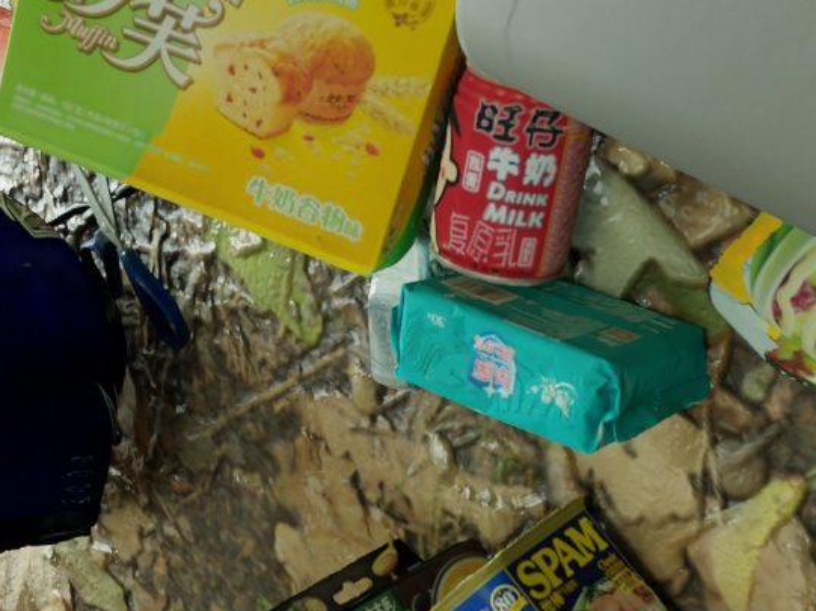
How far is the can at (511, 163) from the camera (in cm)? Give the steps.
Edges: (527, 95), (485, 280)
Actual size ~ 8.7 cm
Apparent size = sqrt((527 - 485)**2 + (280 - 95)**2) = 190 px
Focal length ~ 1380 px
Depth = focal length * actual size / apparent size = 1380 * 8.7 / 190 = 63.2 cm
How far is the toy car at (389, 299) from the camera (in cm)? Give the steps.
Edges: (422, 234), (391, 388)
Actual size ~ 8.2 cm
Apparent size = sqrt((422 - 391)**2 + (388 - 234)**2) = 157 px
Depth = focal length * actual size / apparent size = 1380 * 8.2 / 157 = 72.1 cm
